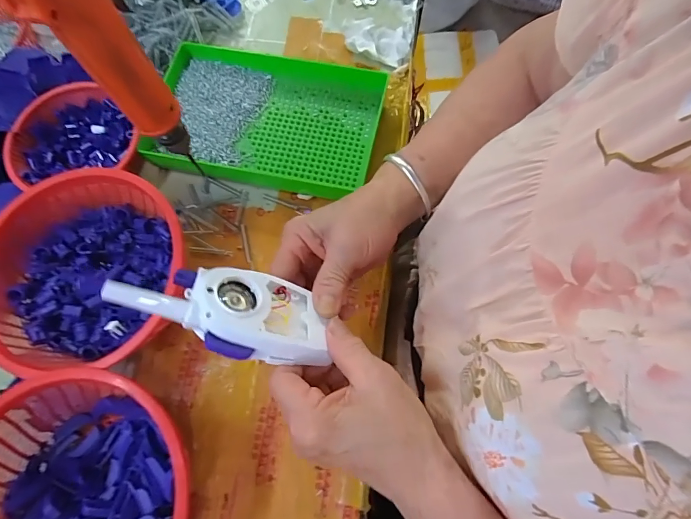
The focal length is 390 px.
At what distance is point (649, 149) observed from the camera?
7.09 inches

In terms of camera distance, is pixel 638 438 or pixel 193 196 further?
pixel 193 196

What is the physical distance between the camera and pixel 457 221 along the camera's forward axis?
10.61 inches

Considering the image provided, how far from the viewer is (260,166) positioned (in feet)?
1.388

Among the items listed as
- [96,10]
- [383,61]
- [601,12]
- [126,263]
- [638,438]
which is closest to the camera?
[638,438]

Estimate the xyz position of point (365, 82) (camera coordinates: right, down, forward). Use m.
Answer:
(0.021, -0.196, 0.433)

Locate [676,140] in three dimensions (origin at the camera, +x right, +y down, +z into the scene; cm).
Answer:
(14.2, -5.1, 17.2)

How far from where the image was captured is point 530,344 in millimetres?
207

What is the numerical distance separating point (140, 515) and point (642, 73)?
43.9 cm

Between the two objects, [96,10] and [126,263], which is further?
[126,263]

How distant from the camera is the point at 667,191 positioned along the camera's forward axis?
0.172 metres

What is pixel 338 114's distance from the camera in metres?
0.441

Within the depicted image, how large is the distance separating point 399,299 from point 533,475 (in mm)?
220

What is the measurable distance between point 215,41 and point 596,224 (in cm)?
49.0

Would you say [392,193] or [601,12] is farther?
[392,193]

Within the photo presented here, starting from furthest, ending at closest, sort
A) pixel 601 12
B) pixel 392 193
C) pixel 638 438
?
pixel 392 193, pixel 601 12, pixel 638 438

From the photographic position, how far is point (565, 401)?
186 mm

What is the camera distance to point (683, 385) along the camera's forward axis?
15.0cm

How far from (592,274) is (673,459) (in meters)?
0.080

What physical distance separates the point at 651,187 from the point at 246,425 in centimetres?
33.9

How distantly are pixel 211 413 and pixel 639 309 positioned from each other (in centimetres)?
33.4

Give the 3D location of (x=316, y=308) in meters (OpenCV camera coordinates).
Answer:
(-0.021, 0.036, 0.290)

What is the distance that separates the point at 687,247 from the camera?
0.535 ft
